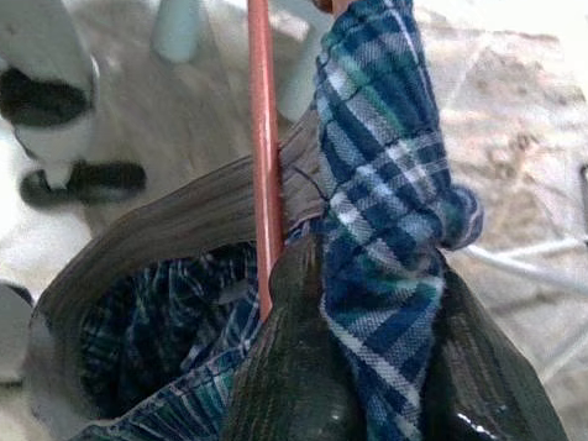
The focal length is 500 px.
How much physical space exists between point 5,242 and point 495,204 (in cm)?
91.9

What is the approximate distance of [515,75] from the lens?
3.887 feet

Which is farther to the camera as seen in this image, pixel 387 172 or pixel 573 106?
pixel 573 106

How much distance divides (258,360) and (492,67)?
1.27 metres

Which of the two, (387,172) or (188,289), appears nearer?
(387,172)

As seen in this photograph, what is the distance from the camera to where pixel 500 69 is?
1176 millimetres

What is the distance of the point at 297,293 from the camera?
0.07 metres

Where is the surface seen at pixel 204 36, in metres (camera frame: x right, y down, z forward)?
(-0.174, -0.360, 1.004)

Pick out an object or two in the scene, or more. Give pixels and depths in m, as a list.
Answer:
- plaid garment (382, 189): 0.064 m

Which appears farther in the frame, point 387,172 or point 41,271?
point 41,271

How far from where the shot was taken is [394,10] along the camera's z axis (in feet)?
0.23

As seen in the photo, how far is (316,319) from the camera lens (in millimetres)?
64

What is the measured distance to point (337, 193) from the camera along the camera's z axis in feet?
0.22

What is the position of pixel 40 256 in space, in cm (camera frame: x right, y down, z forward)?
(-39.6, 5.7, 81.0)

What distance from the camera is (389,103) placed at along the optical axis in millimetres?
66

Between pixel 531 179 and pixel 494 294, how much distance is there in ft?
0.98

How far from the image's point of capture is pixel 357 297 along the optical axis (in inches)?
2.46

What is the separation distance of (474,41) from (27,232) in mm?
1029
